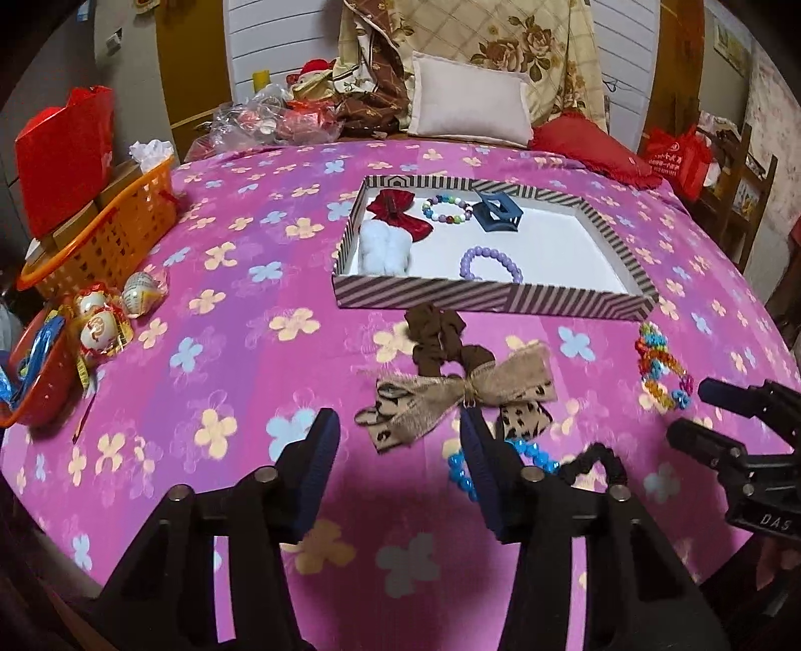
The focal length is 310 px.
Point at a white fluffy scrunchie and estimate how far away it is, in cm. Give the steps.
Position in the image: (385, 247)
Edge pixels: (359, 247), (410, 248)
Span in the image = √((410 - 359)² + (248 - 247)²) = 51 px
Real span ≈ 4.4 cm
Distance from the camera = focal length · real span / span in the image = 310 · 4.4 / 51 = 26.7 cm
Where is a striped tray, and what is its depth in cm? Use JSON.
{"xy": [390, 292], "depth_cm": 24.8}
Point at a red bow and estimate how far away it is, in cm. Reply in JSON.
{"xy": [390, 204], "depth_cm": 34.6}
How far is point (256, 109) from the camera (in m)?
0.677
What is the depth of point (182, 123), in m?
0.811
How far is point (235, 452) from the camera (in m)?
0.180
